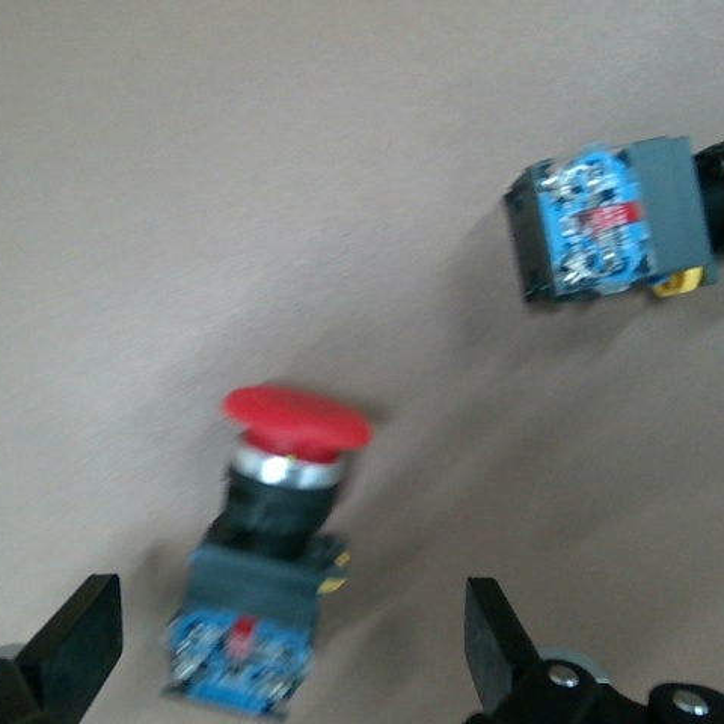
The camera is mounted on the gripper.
The span of the red button at (299, 423) from edge to edge is 0.6in.
The actual length of the red button at (299, 423) is close to 1.4in.
Measured from the camera, the red button at (299, 423) is 5.5in away.
